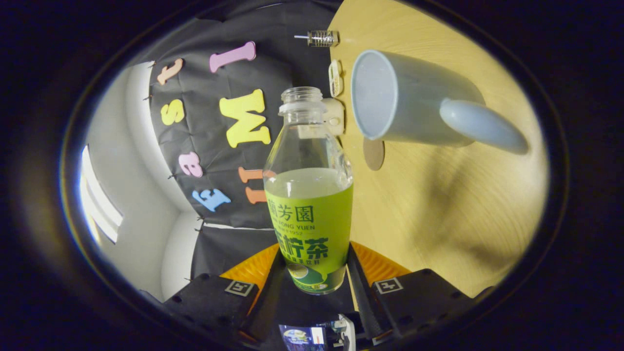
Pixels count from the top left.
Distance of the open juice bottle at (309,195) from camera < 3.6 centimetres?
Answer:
No
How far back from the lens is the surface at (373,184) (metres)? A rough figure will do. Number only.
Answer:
0.34
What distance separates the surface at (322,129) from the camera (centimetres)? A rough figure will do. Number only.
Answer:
9
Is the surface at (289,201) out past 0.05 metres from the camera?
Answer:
Yes
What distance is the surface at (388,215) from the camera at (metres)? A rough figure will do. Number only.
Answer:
0.26
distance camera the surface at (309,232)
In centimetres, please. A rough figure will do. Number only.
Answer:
9
